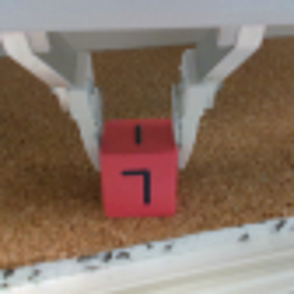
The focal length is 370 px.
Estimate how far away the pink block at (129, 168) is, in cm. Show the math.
Real span ≈ 3.4 cm
Edge pixels: (103, 168), (176, 168)
Span in pixels = 176 - 103 = 73 px
Depth = focal length * real span / span in pixels = 370 * 3.4 / 73 = 17.2 cm
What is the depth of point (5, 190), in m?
0.19
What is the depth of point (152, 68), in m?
0.36
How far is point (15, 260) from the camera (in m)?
0.15
